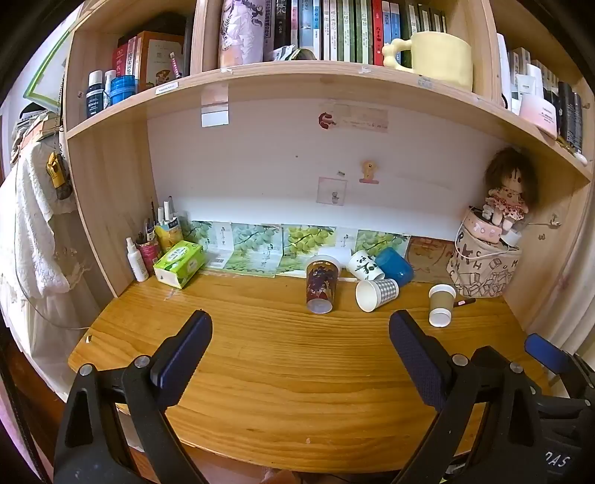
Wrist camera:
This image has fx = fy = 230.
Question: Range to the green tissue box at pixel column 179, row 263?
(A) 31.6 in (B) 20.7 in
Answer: B

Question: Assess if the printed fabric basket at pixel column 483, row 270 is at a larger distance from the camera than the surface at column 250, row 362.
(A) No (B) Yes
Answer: B

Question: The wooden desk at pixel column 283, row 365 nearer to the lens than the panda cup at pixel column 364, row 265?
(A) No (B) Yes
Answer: B

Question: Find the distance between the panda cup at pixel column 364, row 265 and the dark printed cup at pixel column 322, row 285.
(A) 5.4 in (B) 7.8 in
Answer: A

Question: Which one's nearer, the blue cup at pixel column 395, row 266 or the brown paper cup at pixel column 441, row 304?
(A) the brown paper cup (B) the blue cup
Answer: A

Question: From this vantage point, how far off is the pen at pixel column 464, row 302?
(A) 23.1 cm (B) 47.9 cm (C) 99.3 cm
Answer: B

